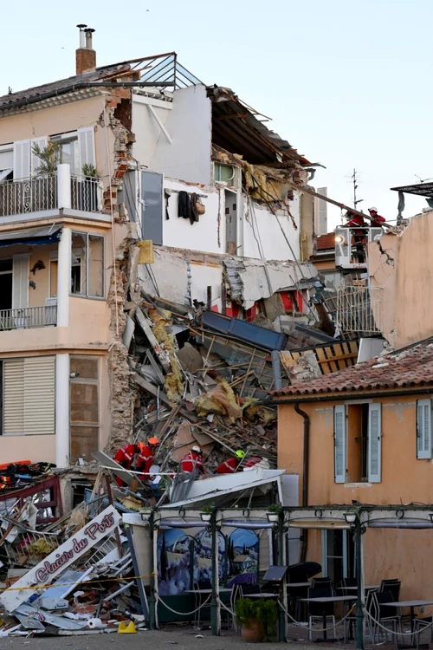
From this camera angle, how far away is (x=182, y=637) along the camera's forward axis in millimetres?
20078

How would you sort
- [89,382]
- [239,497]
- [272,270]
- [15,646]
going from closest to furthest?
[15,646]
[239,497]
[89,382]
[272,270]

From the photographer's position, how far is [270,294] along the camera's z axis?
110ft

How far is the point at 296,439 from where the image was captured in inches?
933

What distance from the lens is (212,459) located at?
26.8 meters

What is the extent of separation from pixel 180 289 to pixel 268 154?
21.8 ft

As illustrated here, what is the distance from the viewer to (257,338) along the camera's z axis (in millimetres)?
29453

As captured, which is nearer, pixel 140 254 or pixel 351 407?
pixel 351 407

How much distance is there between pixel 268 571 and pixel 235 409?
7838 mm

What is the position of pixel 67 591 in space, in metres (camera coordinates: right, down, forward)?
(-2.78, 4.98, 22.38)

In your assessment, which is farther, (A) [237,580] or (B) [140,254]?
(B) [140,254]

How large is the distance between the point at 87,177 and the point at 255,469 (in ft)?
32.1

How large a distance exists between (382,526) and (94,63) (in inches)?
796

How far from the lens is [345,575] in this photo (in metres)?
22.4

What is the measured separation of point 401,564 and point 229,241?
14.6 meters

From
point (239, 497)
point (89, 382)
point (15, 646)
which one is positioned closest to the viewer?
point (15, 646)

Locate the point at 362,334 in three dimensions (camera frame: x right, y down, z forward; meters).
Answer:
(3.45, 0.21, 28.25)

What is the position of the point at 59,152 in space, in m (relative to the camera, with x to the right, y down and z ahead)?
(-4.00, -4.37, 30.44)

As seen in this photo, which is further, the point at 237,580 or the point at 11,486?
the point at 11,486

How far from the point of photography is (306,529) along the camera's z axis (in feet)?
71.8

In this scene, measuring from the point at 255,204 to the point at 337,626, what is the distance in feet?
54.1

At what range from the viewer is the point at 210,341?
29.5 meters

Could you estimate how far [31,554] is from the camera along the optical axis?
24688 mm
